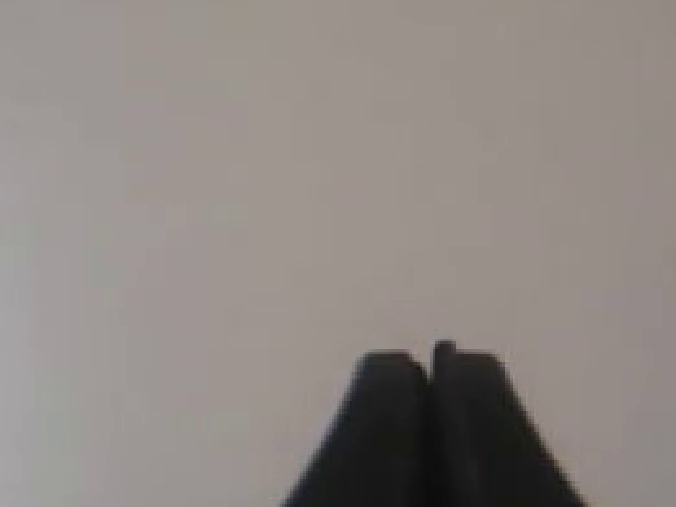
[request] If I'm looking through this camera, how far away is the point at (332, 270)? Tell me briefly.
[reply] Close to 0.308 m.
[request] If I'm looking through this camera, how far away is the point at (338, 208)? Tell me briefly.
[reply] Close to 0.323 m.
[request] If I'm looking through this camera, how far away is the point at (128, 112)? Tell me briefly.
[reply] Close to 0.351 m.
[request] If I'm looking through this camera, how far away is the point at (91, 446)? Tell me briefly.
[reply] Close to 0.277 m.
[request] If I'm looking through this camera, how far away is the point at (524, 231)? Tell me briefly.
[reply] Close to 0.315 m.
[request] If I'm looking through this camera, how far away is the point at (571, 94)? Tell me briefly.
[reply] Close to 0.349 m.
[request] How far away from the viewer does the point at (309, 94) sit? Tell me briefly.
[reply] Estimated at 0.353 m.
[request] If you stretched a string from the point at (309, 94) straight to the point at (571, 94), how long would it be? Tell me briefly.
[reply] Roughly 0.073 m in a straight line.
